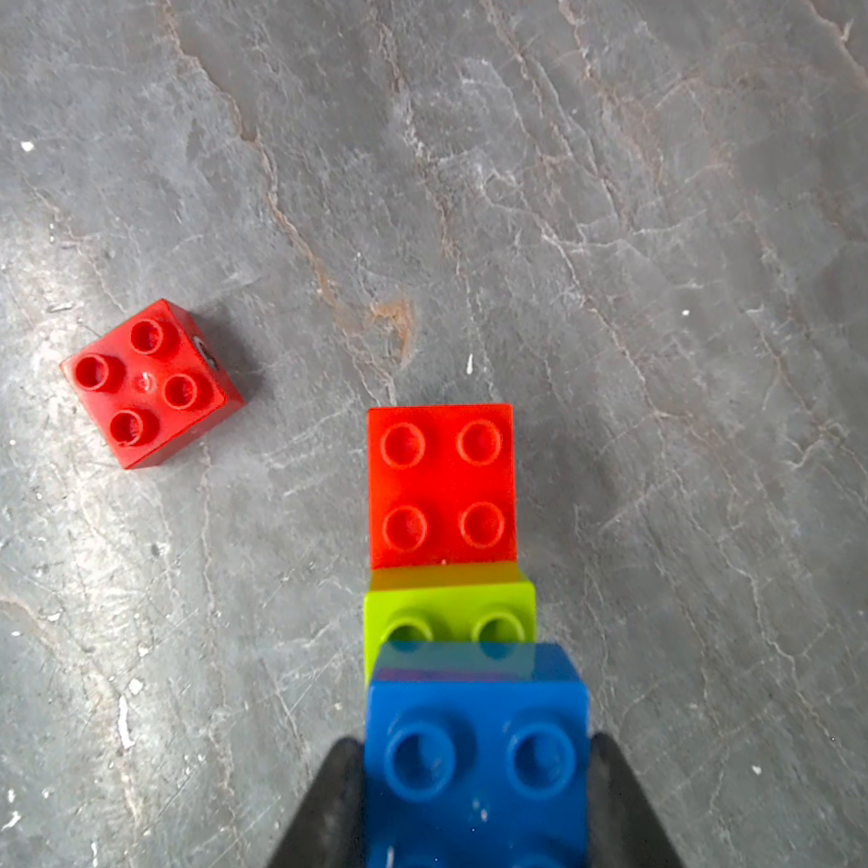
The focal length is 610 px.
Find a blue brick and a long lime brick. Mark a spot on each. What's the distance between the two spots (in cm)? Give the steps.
Blue brick: pixel (474, 760), depth ≈ 8.4 cm
Long lime brick: pixel (474, 601), depth ≈ 11.1 cm
Difference in the image plane ≈ 1.2 cm
Depth difference = 11.1 - 8.4 = 2.7 cm
Distance = sqrt(difference in the image plane^2 + depth difference^2) = sqrt(1.2^2 + 2.7^2) = 3.0 cm
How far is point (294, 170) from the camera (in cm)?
18.7
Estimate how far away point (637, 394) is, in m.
0.194
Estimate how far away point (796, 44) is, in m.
0.204
